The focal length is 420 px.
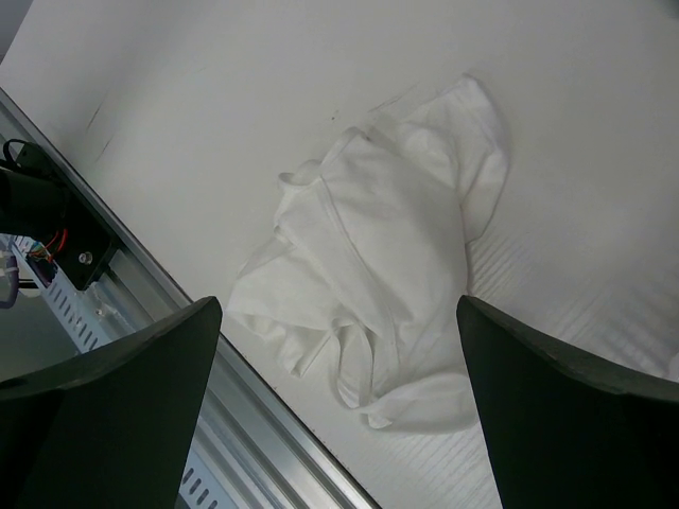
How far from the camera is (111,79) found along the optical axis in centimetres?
44.5

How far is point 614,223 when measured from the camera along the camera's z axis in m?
0.250

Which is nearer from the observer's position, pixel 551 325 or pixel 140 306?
pixel 551 325

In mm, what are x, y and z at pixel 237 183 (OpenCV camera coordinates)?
(-91, -67, 365)

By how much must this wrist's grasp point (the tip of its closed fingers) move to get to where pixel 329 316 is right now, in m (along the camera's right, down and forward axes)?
(-0.007, 0.023, 0.150)

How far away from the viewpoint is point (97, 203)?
1.412 ft

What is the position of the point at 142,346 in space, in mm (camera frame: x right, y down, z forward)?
(-47, 21, 98)

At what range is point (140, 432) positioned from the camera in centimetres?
9.4

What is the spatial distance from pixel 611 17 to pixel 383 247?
8.15 inches

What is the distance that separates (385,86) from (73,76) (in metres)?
0.382

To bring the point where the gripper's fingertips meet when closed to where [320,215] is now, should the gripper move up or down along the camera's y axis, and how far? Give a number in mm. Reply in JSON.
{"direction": "up", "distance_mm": 47}

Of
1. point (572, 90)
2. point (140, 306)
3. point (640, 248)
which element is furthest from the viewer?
point (140, 306)

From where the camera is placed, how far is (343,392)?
1.011ft

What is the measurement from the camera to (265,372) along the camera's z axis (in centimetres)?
33.5

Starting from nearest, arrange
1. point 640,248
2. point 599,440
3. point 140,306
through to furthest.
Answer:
1. point 599,440
2. point 640,248
3. point 140,306

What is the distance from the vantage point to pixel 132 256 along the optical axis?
1.331 feet

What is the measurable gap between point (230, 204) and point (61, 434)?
31.1cm

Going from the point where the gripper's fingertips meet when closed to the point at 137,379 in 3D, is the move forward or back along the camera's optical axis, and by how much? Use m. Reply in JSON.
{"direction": "back", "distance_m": 0.057}

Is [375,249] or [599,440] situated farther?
[375,249]

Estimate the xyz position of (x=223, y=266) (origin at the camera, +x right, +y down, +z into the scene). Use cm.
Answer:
(-10.3, 0.6, 36.2)

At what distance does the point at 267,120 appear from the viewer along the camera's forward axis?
358mm

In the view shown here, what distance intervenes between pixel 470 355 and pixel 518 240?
0.157 m

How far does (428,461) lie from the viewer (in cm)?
28.0

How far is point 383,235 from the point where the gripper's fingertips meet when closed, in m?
0.126

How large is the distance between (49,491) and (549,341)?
10.6 cm

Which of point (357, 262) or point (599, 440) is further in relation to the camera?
point (357, 262)

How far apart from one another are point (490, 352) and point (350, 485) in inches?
8.98
